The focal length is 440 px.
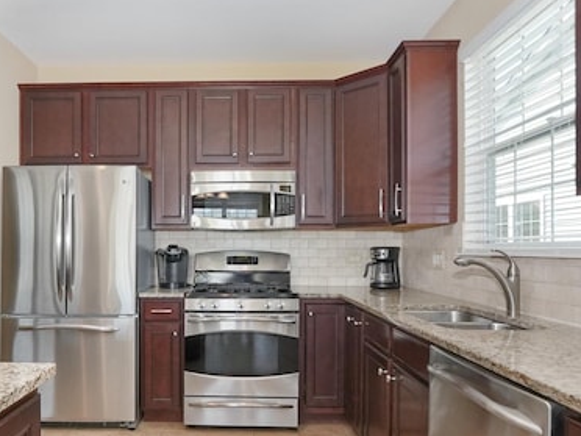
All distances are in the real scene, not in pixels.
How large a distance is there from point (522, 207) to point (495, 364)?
124 centimetres

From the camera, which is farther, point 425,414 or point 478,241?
point 478,241

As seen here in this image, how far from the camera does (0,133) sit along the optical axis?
9.44 feet

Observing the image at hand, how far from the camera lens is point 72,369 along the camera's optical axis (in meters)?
2.76

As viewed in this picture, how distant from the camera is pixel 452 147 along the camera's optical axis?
283 cm

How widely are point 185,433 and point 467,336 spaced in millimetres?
2040

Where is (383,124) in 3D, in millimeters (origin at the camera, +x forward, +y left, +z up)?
(3071, -584, 601)

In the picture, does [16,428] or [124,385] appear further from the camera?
[124,385]

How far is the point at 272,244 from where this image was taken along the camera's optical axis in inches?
143

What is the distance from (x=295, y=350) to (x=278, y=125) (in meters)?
1.65

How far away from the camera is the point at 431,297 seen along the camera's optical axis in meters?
2.91

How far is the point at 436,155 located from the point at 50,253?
8.28ft

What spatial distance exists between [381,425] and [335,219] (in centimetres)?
153

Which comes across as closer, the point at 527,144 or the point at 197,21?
the point at 527,144

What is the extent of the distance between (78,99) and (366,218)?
230 centimetres

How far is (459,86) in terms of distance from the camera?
2832mm

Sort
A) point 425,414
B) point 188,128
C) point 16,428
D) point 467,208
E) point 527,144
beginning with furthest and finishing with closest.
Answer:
point 188,128, point 467,208, point 527,144, point 425,414, point 16,428

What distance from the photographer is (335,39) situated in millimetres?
3332

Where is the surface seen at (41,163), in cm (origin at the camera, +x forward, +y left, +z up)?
(319, 190, 41)

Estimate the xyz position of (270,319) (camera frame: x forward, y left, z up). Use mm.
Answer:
(2956, 144, -690)

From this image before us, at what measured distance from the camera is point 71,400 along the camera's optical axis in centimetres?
274

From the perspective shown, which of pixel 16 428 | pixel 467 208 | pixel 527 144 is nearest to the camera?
pixel 16 428

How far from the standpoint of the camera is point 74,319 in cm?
278
